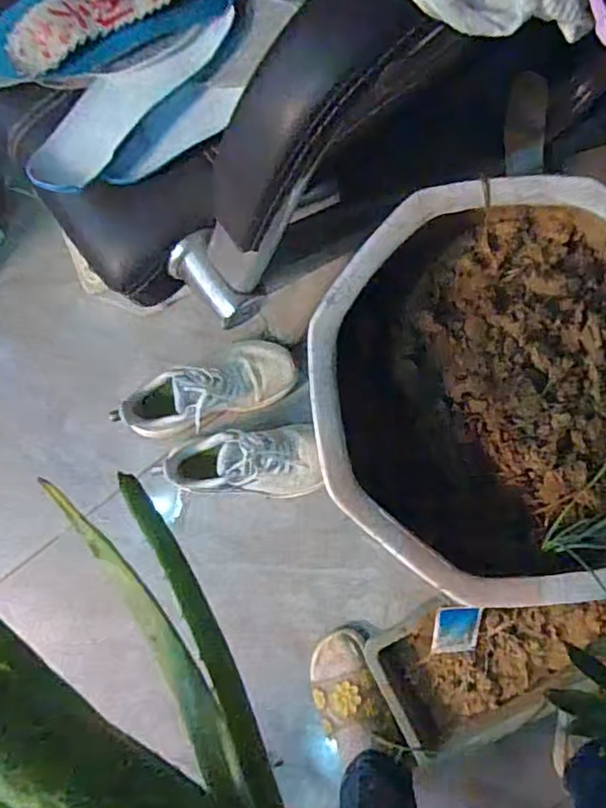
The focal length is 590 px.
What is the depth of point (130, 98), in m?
0.51
